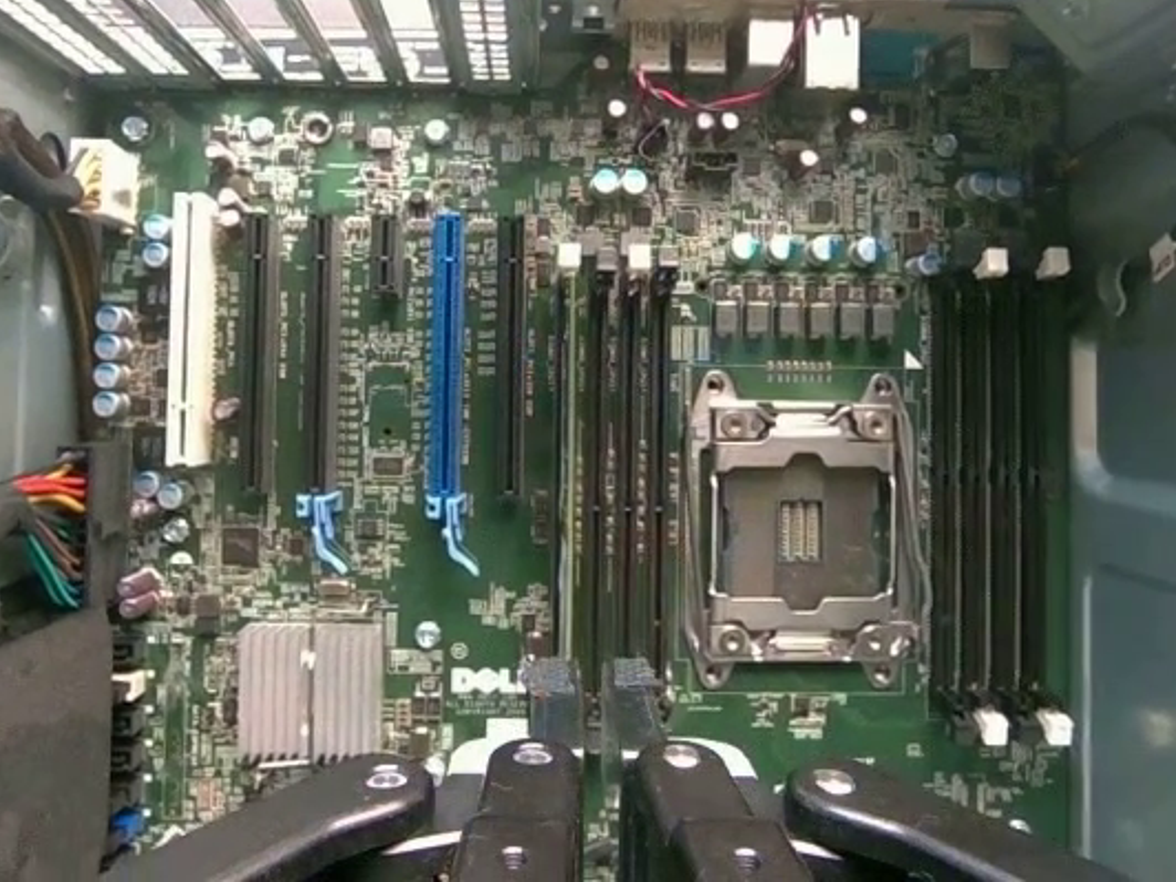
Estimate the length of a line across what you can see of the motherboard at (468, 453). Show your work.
Real size: about 30.7 cm
Edge pixels: (135, 458), (1061, 446)
Size in the image = sqrt((1061 - 135)^2 + (458 - 446)^2) = 926 px
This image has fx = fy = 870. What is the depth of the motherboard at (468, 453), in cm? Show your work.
Distance = focal length * real size / size in the image = 870 * 30.7 / 926 = 28.8 cm
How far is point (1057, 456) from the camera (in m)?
0.291
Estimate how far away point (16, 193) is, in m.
0.231
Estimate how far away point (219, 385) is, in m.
0.286
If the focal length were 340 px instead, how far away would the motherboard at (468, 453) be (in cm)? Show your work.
Distance = focal length * real size / size in the image = 340 * 30.7 / 926 = 11.3 cm
